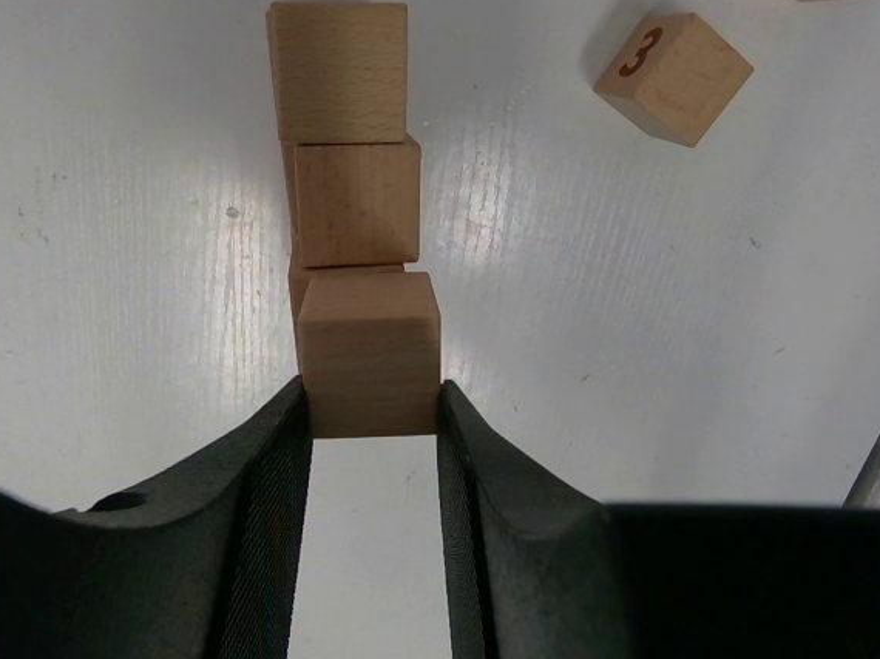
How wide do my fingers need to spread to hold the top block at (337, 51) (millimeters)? From the image, the width of the top block at (337, 51) is estimated at 30 mm.
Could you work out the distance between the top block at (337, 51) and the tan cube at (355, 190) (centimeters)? The actual distance between the top block at (337, 51) and the tan cube at (355, 190) is close to 3.1 cm.
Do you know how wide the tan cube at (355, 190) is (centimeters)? The real-world width of the tan cube at (355, 190) is close to 3.0 cm.
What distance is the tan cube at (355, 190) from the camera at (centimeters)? The z-distance from the camera to the tan cube at (355, 190) is 14.6 cm.
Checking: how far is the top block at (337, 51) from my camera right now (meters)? The camera sees the top block at (337, 51) at a depth of 0.132 m.
